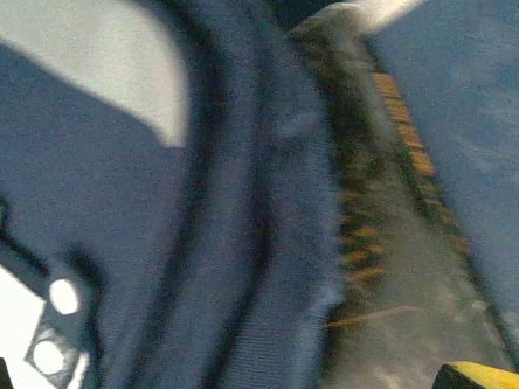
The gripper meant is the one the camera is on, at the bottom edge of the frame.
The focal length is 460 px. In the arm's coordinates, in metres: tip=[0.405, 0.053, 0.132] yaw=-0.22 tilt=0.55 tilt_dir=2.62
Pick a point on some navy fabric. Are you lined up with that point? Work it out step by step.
Navy fabric: pixel (488, 62)
Where the gripper would land: (361, 227)
Offset right in the image ≈ 0.035 m
Offset up in the image ≈ 0.063 m
Image right, in the arm's axes = (cos(yaw), sin(yaw)) = (cos(-0.22), sin(-0.22)) = (0.976, -0.218)
Image up, in the arm's axes = (-sin(yaw), cos(yaw)) = (0.218, 0.976)
Move = offset right · image right + offset up · image up = 0.035 · (0.976, -0.218) + 0.063 · (0.218, 0.976) = (0.048, 0.054) m
Goal = tip + move = (0.405, 0.053) + (0.048, 0.054) = (0.453, 0.107) m
Length of the move = √(0.048² + 0.054²) = 0.072 m
Lined up (within 0.02 m)? 0.072 ≥ 0.02, so no
